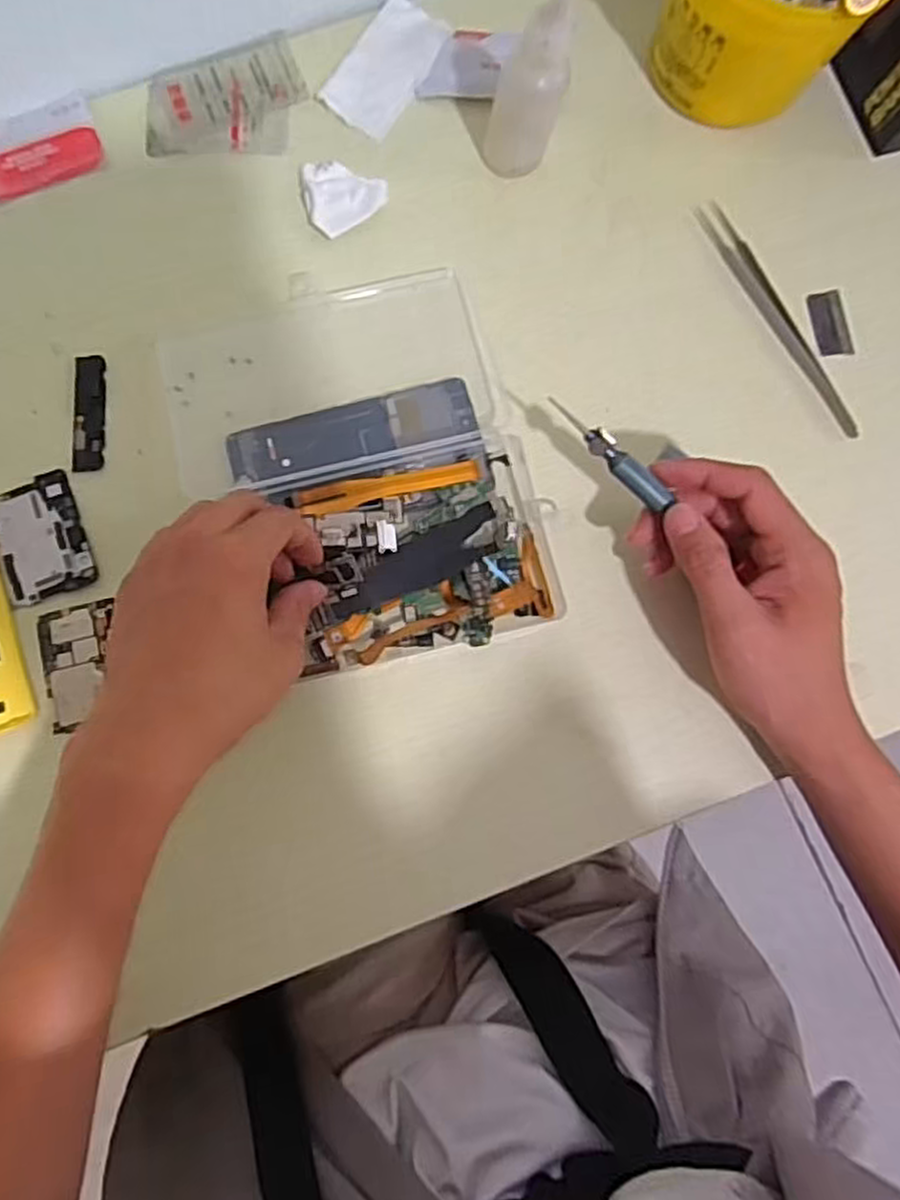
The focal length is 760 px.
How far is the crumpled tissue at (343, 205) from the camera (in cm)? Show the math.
Edges: (301, 199), (388, 199)
True size across the line of sight ~ 5.1 cm
Size in the image = 388 - 301 = 87 px
Depth = focal length * true size / size in the image = 760 * 5.1 / 87 = 44.6 cm
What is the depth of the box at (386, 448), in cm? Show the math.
Edges: (305, 299), (404, 656)
True size across the line of sight ~ 19.7 cm
Size in the image = sqrt((404 - 305)**2 + (656 - 299)**2) = 370 px
Depth = focal length * true size / size in the image = 760 * 19.7 / 370 = 40.5 cm
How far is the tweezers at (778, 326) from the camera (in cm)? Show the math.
Edges: (705, 206), (857, 436)
True size across the line of sight ~ 15.6 cm
Size in the image = sqrt((857 - 705)**2 + (436 - 206)**2) = 276 px
Depth = focal length * true size / size in the image = 760 * 15.6 / 276 = 43.0 cm
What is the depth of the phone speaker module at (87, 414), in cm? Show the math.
Edges: (90, 355), (88, 474)
True size across the line of sight ~ 6.6 cm
Size in the image = sqrt((90 - 88)**2 + (474 - 355)**2) = 119 px
Depth = focal length * true size / size in the image = 760 * 6.6 / 119 = 42.2 cm
